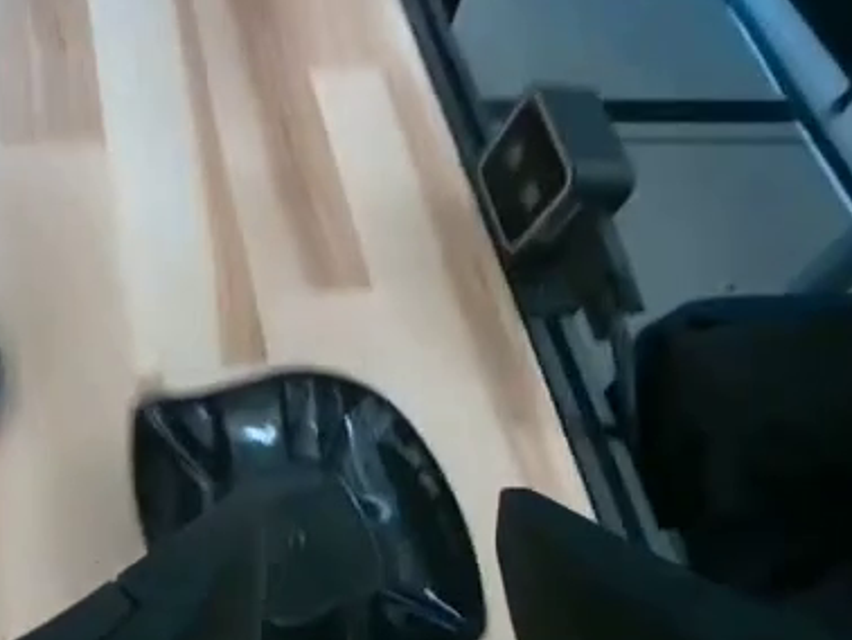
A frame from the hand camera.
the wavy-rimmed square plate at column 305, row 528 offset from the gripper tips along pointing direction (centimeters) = 8
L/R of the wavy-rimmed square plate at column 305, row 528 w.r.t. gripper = left
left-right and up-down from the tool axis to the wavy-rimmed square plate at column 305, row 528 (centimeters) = 1 left, then 5 down
